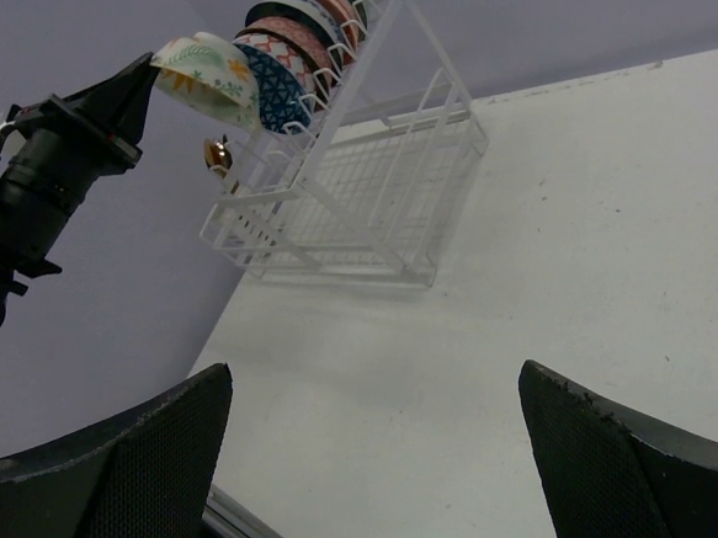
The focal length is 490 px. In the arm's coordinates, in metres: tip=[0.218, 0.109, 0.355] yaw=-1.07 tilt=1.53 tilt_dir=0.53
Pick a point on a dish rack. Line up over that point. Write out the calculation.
Dish rack: pixel (323, 202)
Spot straight below the gripper: (637, 537)
Offset right in the picture ≈ -0.167 m
Offset up in the picture ≈ 0.301 m
Picture right, in the arm's axes = (cos(yaw), sin(yaw)) = (cos(-1.07), sin(-1.07)) = (0.480, -0.877)
Picture up, in the arm's axes = (-sin(yaw), cos(yaw)) = (0.877, 0.480)
Move = offset right * picture right + offset up * picture up = -0.167 * (0.480, -0.877) + 0.301 * (0.877, 0.480) = (0.184, 0.291) m
Target = tip + move = (0.218, 0.109) + (0.184, 0.291) = (0.402, 0.400) m
Distance to move = sqrt(0.184^2 + 0.291^2) = 0.344 m
Lined up before the move (within 0.02 m)? 0.344 >= 0.02, so no
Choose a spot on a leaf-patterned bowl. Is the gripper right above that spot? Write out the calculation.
Leaf-patterned bowl: pixel (207, 76)
Spot straight below the gripper: (637, 537)
Offset right in the picture ≈ -0.169 m
Offset up in the picture ≈ 0.326 m
Picture right, in the arm's axes = (cos(yaw), sin(yaw)) = (cos(-1.07), sin(-1.07)) = (0.480, -0.877)
Picture up, in the arm's axes = (-sin(yaw), cos(yaw)) = (0.877, 0.480)
Move = offset right * picture right + offset up * picture up = -0.169 * (0.480, -0.877) + 0.326 * (0.877, 0.480) = (0.205, 0.305) m
Target = tip + move = (0.218, 0.109) + (0.205, 0.305) = (0.423, 0.414) m
Distance to move = sqrt(0.205^2 + 0.305^2) = 0.367 m
Lined up (within 0.02 m)? 0.367 >= 0.02, so no
